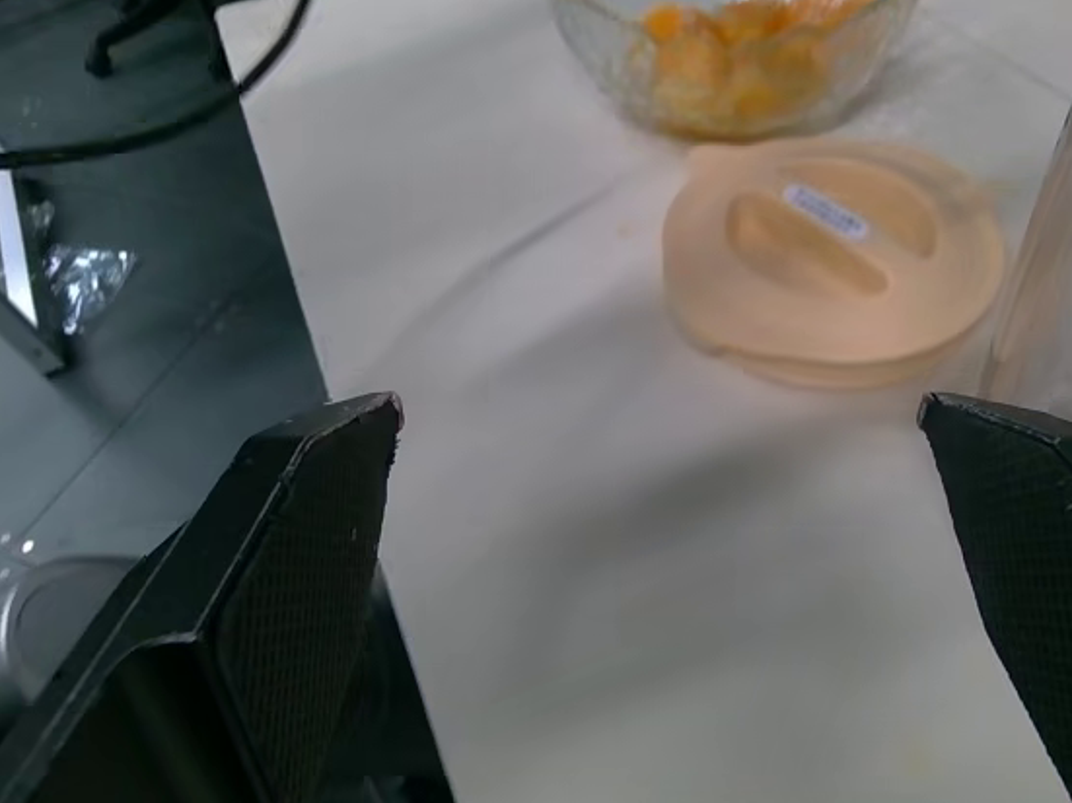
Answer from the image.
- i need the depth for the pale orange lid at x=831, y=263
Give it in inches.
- Somewhere near 11.3 inches.
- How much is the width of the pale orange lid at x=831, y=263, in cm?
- roughly 13.1 centimetres
